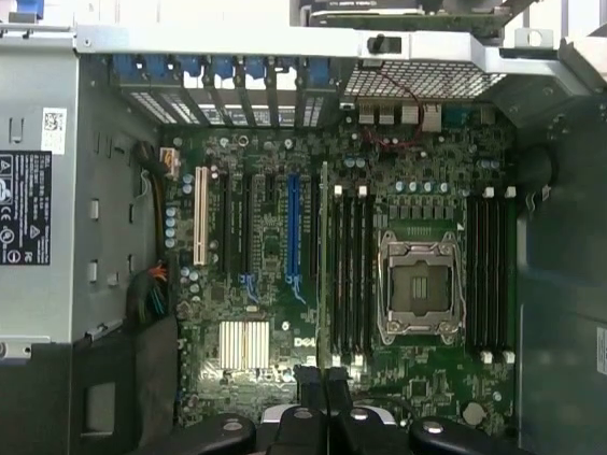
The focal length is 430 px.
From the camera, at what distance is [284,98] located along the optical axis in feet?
0.99

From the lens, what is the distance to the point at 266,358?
37.5 cm

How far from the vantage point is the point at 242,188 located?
1.245ft

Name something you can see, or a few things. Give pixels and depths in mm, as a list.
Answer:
- ribbed heatsink [245, 346]: 375 mm

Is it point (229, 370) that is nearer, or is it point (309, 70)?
point (309, 70)

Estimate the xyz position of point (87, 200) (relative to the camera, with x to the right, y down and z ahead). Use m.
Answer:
(-0.130, -0.016, 0.252)

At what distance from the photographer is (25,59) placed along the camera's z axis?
0.23m

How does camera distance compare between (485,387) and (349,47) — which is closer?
(349,47)

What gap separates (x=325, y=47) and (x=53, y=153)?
6.47 inches

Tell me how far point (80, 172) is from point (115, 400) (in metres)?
0.14

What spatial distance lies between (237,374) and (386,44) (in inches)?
11.62

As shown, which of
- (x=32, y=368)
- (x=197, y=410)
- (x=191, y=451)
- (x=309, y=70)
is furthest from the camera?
(x=197, y=410)

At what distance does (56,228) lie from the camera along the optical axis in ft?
0.77

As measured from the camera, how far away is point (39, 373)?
23.1 cm

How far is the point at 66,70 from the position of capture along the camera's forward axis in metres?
0.23

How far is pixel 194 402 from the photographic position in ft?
1.24

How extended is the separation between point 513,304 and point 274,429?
1.172 feet

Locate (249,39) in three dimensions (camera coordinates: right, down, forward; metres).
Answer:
(-0.030, -0.106, 0.235)
